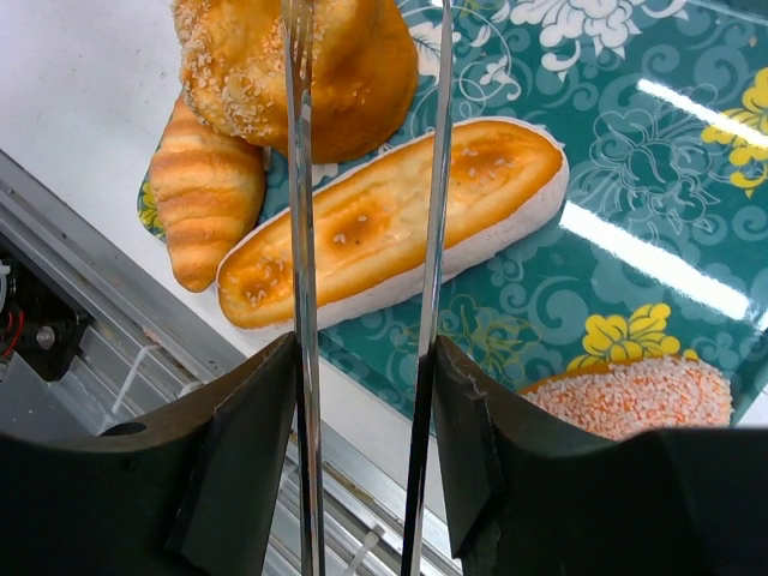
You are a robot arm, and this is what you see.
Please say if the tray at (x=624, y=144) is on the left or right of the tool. right
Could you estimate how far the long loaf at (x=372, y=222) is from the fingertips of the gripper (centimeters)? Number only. 10.0
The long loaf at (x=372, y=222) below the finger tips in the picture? no
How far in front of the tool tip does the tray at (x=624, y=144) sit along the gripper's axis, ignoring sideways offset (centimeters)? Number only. 12.8
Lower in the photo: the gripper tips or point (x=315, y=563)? point (x=315, y=563)
